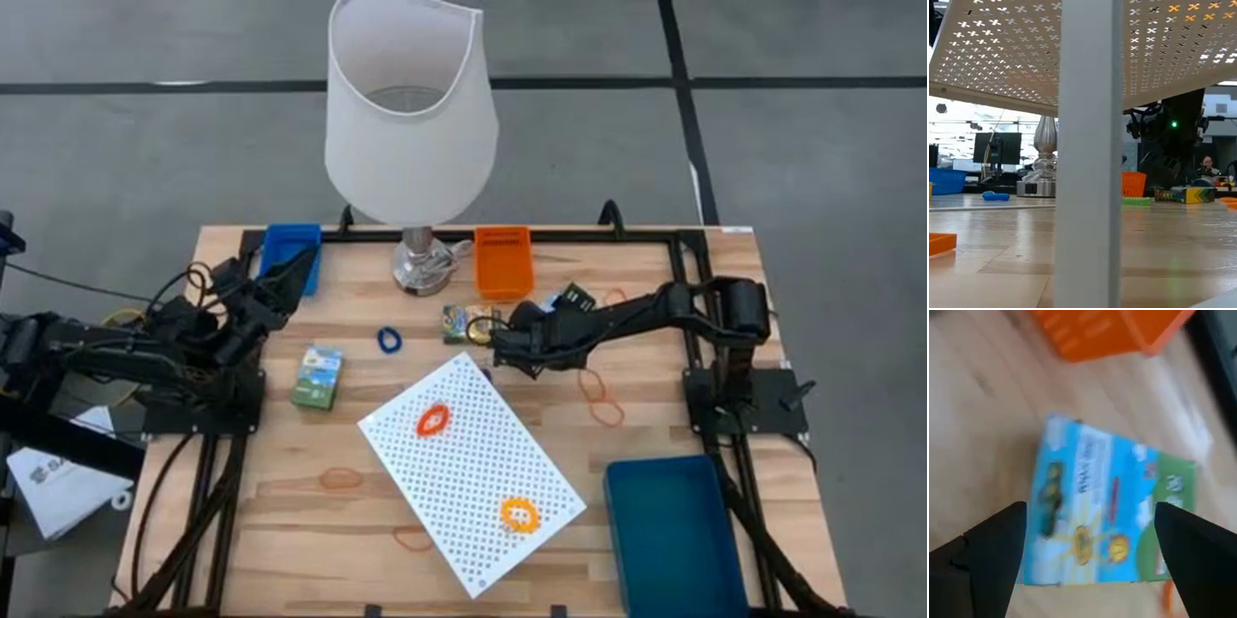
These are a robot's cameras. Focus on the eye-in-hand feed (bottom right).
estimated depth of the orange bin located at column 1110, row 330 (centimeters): 12.0
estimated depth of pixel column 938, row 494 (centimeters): 11.1
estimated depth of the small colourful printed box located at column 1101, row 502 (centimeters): 13.3
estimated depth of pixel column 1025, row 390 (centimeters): 13.9
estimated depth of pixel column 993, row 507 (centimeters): 12.6
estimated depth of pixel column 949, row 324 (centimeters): 11.7
